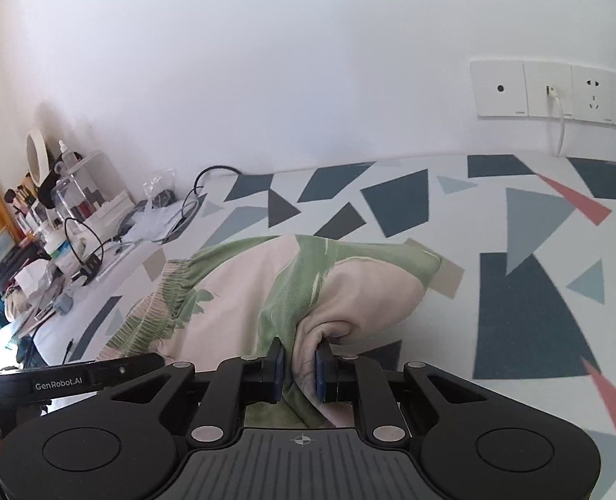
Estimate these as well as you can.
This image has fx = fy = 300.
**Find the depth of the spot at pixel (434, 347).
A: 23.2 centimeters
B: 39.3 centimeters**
A

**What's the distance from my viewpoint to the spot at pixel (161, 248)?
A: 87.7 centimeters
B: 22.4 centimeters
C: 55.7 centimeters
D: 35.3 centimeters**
C

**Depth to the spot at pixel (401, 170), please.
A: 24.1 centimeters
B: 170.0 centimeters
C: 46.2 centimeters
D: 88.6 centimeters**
C

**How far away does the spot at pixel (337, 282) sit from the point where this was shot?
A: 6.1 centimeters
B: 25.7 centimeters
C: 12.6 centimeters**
C

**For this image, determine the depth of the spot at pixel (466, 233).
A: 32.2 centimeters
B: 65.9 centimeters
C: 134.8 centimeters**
A

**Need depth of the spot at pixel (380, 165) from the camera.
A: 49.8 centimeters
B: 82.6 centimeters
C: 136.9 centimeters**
A

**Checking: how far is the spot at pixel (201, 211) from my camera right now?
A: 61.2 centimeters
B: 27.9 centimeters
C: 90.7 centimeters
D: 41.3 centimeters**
A

